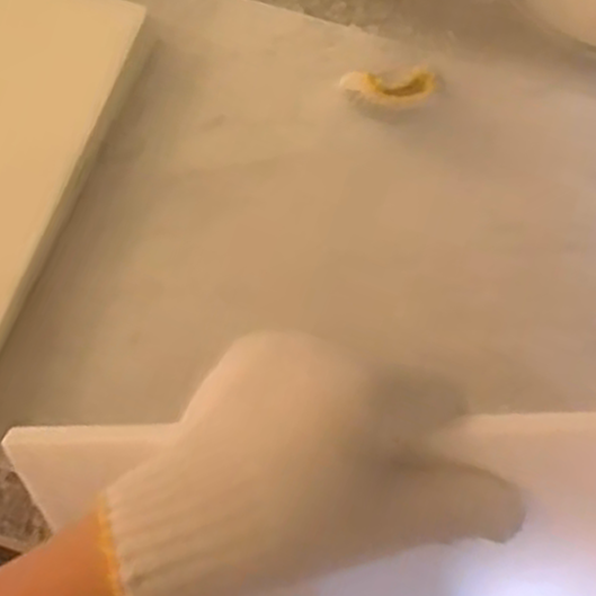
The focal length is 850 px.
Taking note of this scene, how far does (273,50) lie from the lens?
1.678ft

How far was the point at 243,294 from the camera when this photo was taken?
0.477 meters

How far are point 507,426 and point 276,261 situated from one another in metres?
0.203

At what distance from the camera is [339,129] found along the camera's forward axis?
499mm

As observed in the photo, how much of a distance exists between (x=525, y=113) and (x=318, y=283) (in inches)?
6.37

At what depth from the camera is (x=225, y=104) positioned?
0.499 meters

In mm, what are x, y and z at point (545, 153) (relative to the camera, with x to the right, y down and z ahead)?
(145, -84, 486)

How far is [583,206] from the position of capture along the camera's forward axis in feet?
1.567

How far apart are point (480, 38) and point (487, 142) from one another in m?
0.080

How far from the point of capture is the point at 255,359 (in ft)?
1.049

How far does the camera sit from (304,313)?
1.563 ft

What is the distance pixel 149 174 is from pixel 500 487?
272 mm

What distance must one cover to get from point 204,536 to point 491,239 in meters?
0.260

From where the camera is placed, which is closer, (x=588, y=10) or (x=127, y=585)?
(x=127, y=585)

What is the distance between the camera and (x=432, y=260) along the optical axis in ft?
1.572

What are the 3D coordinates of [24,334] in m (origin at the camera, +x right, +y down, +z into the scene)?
(-0.147, 0.018, 0.468)

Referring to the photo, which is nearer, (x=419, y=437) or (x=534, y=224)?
(x=419, y=437)

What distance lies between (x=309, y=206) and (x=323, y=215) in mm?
10

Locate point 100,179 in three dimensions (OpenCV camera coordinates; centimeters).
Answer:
(-11.2, -6.8, 48.4)

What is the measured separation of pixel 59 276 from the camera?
473 mm
